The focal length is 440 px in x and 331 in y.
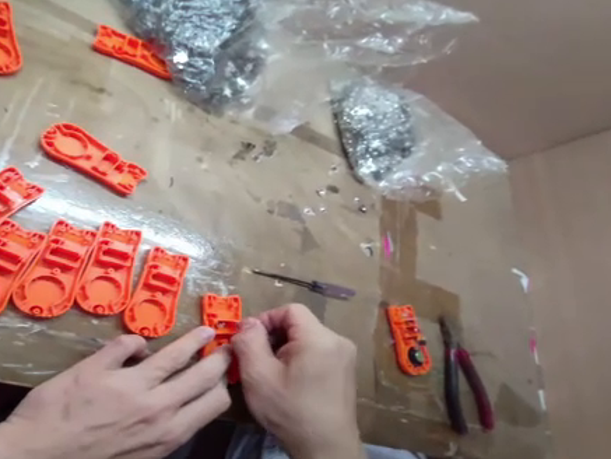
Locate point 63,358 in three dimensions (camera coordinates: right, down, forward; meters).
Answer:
(-0.154, 0.114, 0.254)

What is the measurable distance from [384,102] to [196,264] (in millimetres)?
381

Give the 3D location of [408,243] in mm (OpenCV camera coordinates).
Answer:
(111, 23, 604)

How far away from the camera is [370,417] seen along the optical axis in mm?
447

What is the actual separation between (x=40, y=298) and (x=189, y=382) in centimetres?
12.3

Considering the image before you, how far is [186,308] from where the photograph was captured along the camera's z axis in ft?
1.110

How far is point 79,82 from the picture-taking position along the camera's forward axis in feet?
1.127

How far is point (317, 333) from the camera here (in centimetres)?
31.5

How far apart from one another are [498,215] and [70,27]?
0.680 metres

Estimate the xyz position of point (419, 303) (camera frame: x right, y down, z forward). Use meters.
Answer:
(0.117, 0.111, 0.568)

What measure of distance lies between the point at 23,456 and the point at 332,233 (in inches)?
15.29

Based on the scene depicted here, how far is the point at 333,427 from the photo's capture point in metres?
0.294

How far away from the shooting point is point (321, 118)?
0.575 metres

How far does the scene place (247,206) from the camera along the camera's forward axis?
0.431 metres

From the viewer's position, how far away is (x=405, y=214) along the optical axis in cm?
61.8

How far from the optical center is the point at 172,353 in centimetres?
28.7

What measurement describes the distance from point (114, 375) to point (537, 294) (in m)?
0.652
